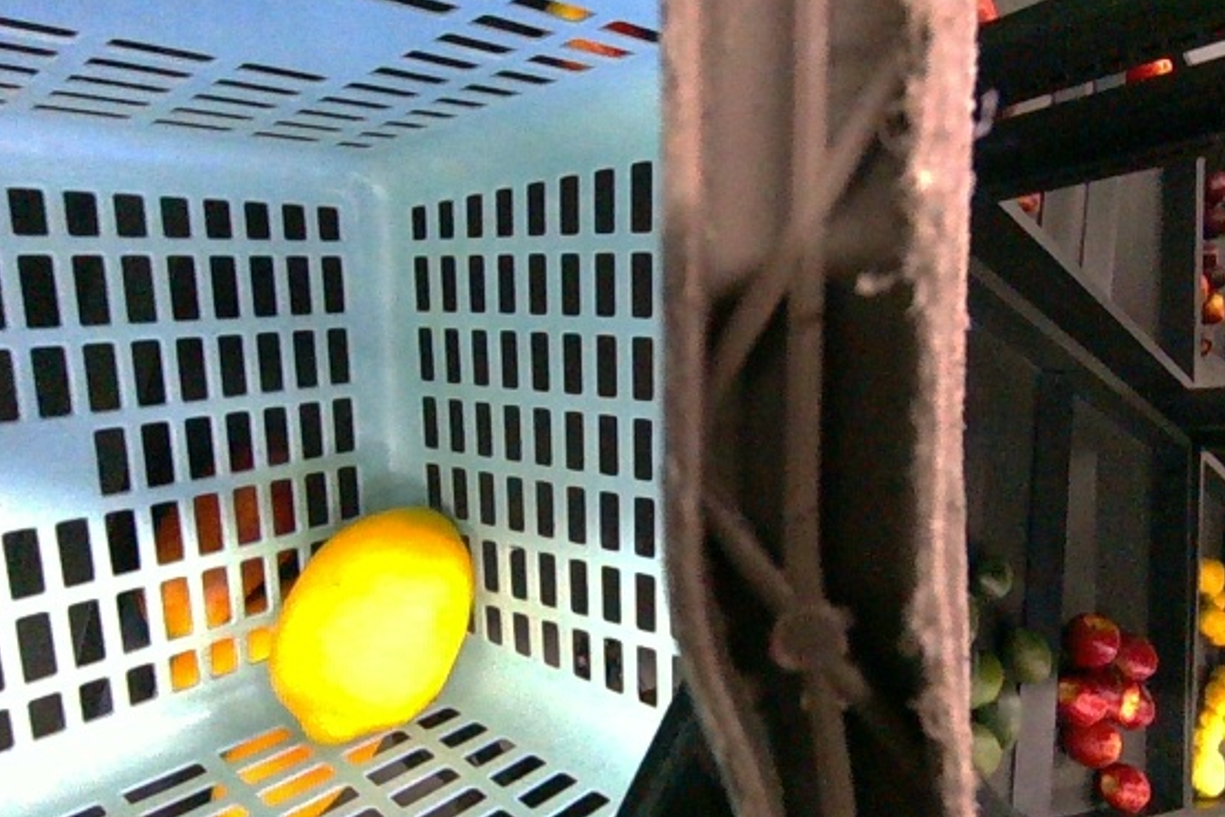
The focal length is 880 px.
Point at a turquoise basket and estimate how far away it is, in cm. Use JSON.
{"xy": [181, 170], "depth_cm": 27.8}
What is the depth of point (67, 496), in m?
0.26
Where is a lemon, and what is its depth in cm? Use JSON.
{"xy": [375, 624], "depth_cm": 29.4}
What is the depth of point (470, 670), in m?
0.34
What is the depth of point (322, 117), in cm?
25.7
